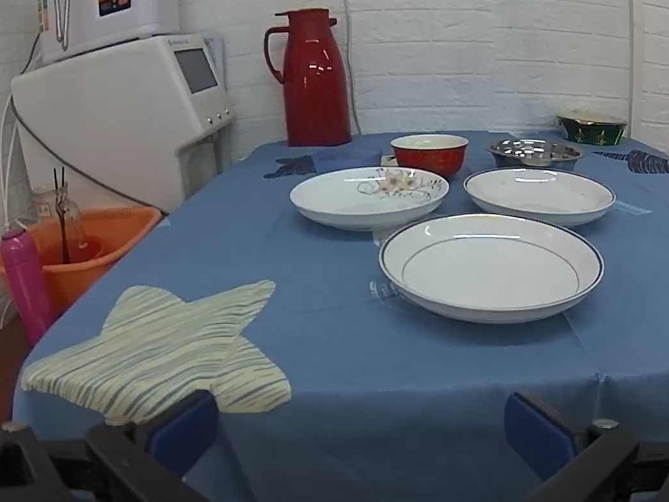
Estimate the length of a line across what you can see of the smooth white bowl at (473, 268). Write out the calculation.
Real size ≈ 17.5 cm
Edge pixels: (381, 268), (603, 268)
Apparent size = 603 − 381 = 222 px
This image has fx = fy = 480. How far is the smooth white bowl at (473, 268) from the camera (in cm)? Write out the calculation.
Distance from the camera = focal length × real size ÷ apparent size = 480 × 17.5 ÷ 222 = 37.8 cm
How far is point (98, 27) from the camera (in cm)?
75.5
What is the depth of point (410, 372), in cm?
29.6
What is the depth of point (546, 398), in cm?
27.6
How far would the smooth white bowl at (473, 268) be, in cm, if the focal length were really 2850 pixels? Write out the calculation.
Distance from the camera = focal length × real size ÷ apparent size = 2850 × 17.5 ÷ 222 = 224.7 cm
